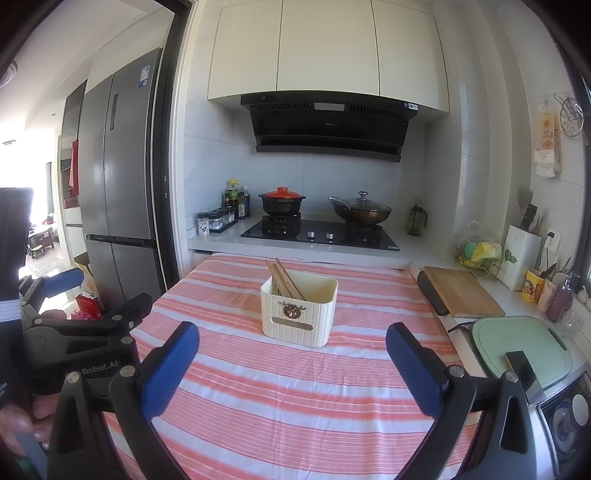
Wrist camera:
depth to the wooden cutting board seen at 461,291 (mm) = 563
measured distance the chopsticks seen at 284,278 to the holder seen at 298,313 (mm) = 122
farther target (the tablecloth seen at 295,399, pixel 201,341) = pixel 201,341
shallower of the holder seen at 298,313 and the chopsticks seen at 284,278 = holder
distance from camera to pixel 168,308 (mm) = 582
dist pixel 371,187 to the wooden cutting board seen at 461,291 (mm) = 930
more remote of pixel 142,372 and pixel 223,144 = pixel 223,144
